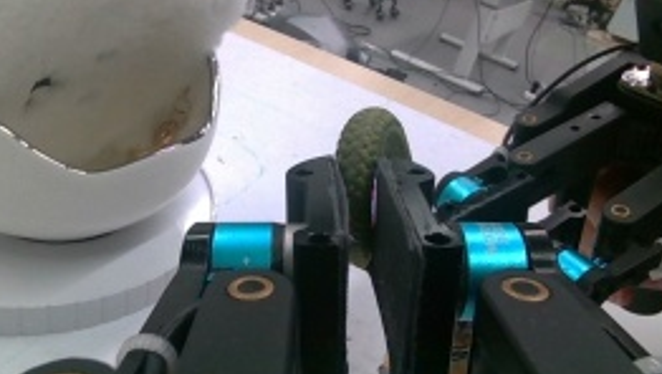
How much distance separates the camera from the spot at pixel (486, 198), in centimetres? 18.4 cm
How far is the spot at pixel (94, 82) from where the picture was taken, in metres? 0.229 m
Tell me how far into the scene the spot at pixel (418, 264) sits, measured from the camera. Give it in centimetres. 8.4 cm
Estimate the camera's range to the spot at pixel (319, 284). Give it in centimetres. 8.5 cm
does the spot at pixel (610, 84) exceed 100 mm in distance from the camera yes
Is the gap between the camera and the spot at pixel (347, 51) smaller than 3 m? yes
